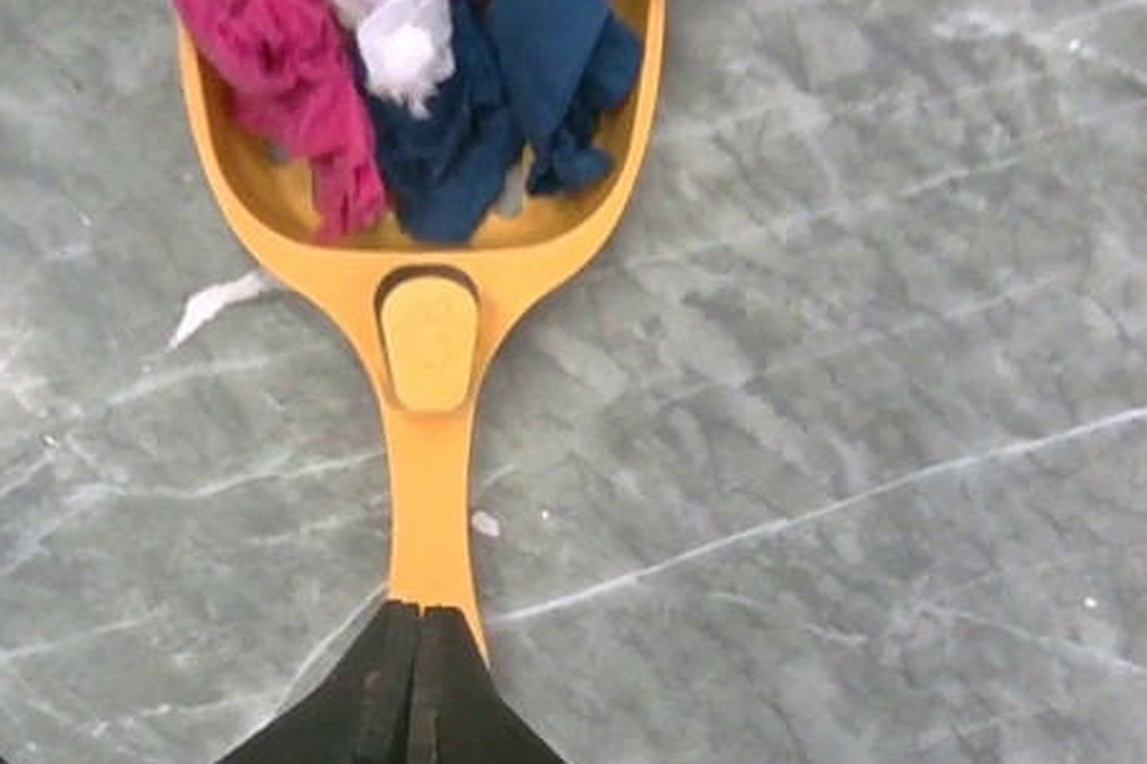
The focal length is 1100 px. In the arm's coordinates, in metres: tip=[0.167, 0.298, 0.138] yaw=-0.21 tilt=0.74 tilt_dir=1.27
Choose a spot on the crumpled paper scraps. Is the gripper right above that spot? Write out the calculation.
Crumpled paper scraps: at (521, 64)
Going straight down, the gripper lands at: (403, 509)
Error right in the picture ~ 0.026 m
Error up in the picture ~ 0.097 m
Picture right, in the arm's axes = (cos(yaw), sin(yaw)) = (cos(-0.21), sin(-0.21)) = (0.978, -0.208)
Picture up, in the arm's axes = (-sin(yaw), cos(yaw)) = (0.208, 0.978)
Move = error right * picture right + error up * picture up = 0.026 * (0.978, -0.208) + 0.097 * (0.208, 0.978) = (0.046, 0.089) m
New position = tip + move = (0.167, 0.298) + (0.046, 0.089) = (0.213, 0.387) m
Distance to move = sqrt(0.046**2 + 0.089**2) = 0.100 m
Lined up (within 0.02 m)? 0.100 >= 0.02, so no
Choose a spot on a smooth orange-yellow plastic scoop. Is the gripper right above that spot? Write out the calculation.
Smooth orange-yellow plastic scoop: at (430, 483)
Going straight down, the gripper lands at: (403, 509)
Error right in the picture ~ 0.006 m
Error up in the picture ~ 0.006 m
Picture right, in the arm's axes = (cos(yaw), sin(yaw)) = (cos(-0.21), sin(-0.21)) = (0.978, -0.208)
Picture up, in the arm's axes = (-sin(yaw), cos(yaw)) = (0.208, 0.978)
Move = error right * picture right + error up * picture up = 0.006 * (0.978, -0.208) + 0.006 * (0.208, 0.978) = (0.007, 0.005) m
New position = tip + move = (0.167, 0.298) + (0.007, 0.005) = (0.174, 0.303) m
Distance to move = sqrt(0.007**2 + 0.005**2) = 0.009 m
Lined up (within 0.02 m)? 0.009 < 0.02, so yes
